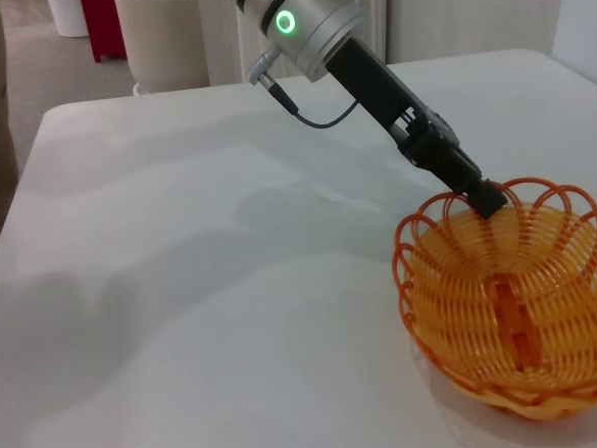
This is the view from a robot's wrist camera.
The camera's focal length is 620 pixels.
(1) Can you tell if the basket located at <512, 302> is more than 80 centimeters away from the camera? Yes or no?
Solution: No
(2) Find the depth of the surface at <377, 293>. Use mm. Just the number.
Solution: 394
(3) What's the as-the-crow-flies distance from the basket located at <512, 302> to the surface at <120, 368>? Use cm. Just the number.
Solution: 22.6
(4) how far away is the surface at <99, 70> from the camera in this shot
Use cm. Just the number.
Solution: 227.9
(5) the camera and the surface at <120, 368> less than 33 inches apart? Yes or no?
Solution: Yes
